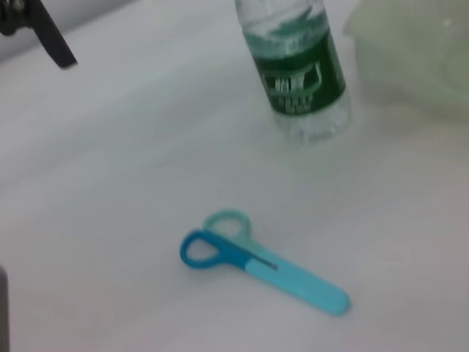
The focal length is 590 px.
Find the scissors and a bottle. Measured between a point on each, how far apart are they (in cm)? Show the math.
Scissors: pixel (239, 250), depth ≈ 37.6 cm
Bottle: pixel (280, 6), depth ≈ 38.7 cm
Offset in the image plane ≈ 16.0 cm
Depth offset = 38.7 - 37.6 = 1.1 cm
Straight-line distance = √(offset in the image plane² + depth offset²) = √(16.0² + 1.1²) = 16.0 cm
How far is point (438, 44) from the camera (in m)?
0.484
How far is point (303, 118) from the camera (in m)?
0.431
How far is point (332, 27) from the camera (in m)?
0.583
